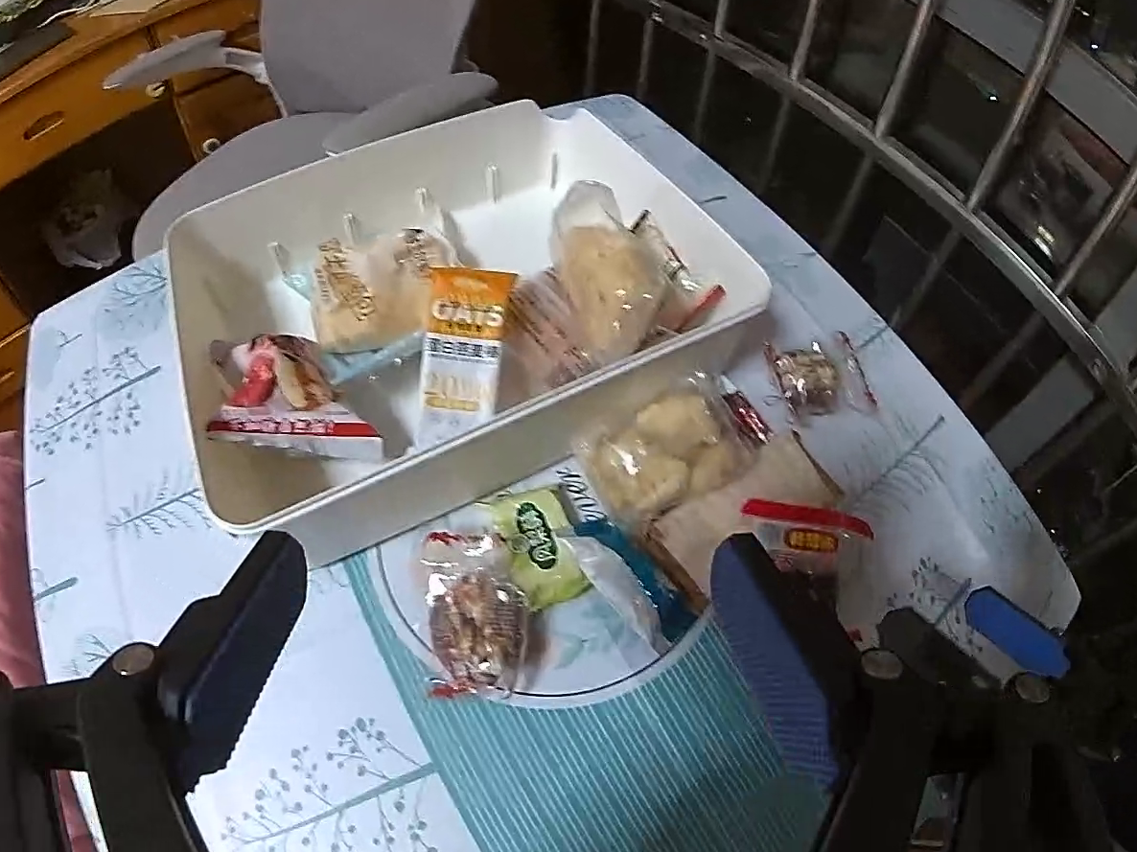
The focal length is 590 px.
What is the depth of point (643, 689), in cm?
27.0
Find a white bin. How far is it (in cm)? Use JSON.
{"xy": [497, 169], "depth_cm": 45.3}
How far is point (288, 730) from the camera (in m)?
0.258
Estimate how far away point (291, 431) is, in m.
0.302
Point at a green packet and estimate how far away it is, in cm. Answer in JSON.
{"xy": [523, 519], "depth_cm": 30.9}
